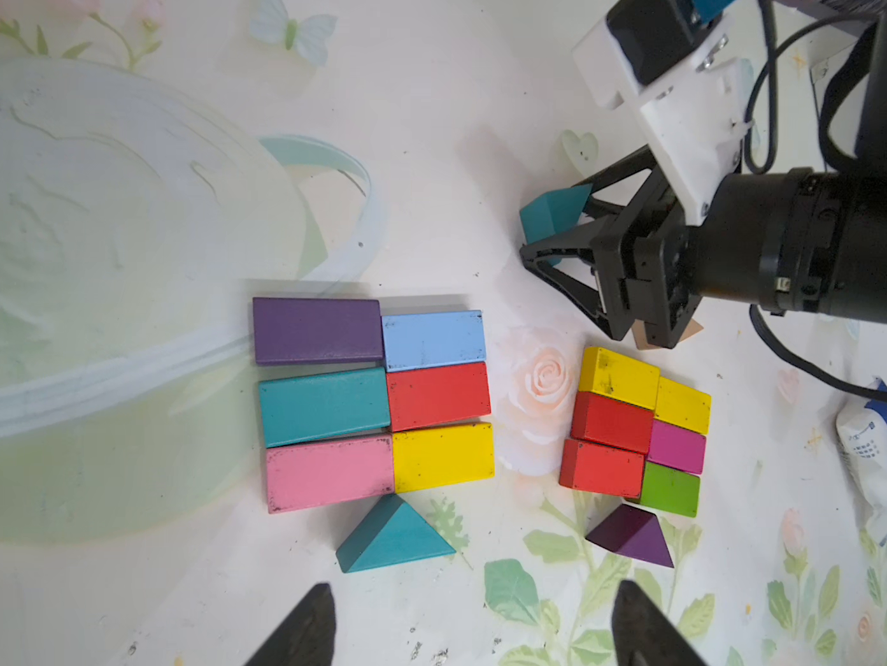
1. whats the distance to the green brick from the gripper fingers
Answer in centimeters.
26.2 centimetres.
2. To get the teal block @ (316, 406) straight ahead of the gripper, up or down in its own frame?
Down.
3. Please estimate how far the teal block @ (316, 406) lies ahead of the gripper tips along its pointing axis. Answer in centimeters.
11.6 centimetres.
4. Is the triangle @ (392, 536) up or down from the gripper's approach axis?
Down.
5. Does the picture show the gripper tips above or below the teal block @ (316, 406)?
Below.
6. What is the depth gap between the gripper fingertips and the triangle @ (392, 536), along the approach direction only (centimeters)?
9.0 centimetres.
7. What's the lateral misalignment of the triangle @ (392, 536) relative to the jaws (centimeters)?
Left: 4.2 centimetres.
